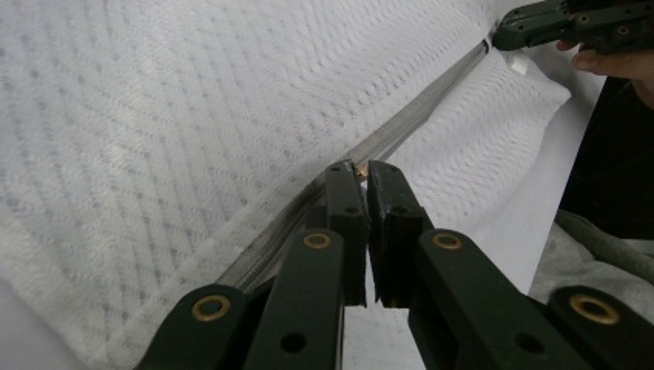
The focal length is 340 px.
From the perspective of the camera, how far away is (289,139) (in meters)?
0.131

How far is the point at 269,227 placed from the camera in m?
0.109

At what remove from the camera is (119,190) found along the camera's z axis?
0.328 feet

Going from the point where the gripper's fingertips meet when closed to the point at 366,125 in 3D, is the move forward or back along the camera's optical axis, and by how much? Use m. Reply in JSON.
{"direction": "forward", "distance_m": 0.039}

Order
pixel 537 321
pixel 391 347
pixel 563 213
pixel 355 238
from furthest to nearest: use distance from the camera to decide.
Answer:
pixel 563 213, pixel 391 347, pixel 355 238, pixel 537 321

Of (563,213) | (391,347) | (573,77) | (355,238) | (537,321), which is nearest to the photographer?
(537,321)

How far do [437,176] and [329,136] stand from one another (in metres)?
0.068

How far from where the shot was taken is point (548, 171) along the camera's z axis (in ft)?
0.859

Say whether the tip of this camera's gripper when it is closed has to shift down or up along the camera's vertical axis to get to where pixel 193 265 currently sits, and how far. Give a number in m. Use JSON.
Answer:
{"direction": "down", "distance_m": 0.021}

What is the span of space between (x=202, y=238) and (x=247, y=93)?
0.058 m

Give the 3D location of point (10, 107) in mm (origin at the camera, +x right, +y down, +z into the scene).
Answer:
(-83, -20, 87)

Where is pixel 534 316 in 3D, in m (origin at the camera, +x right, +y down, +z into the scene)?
(0.033, 0.021, 0.052)

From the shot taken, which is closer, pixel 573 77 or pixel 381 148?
pixel 381 148

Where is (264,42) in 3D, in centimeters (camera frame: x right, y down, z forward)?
(-2.5, -5.7, 13.3)

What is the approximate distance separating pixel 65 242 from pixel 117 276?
17 mm

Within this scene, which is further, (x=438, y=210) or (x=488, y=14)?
(x=488, y=14)

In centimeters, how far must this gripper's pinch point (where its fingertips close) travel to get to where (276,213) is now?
2.8

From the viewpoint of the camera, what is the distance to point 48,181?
0.091 meters

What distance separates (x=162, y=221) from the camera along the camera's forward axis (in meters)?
0.105

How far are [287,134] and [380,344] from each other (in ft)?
0.321

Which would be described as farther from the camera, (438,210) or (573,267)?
(573,267)

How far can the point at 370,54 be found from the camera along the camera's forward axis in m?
0.165

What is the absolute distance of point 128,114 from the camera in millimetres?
103

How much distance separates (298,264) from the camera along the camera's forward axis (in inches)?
2.59

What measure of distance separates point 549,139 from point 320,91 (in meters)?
0.222

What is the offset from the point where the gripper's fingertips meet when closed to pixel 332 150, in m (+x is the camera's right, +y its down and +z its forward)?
(-0.008, -0.016, 0.022)

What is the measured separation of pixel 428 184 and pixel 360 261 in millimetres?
97
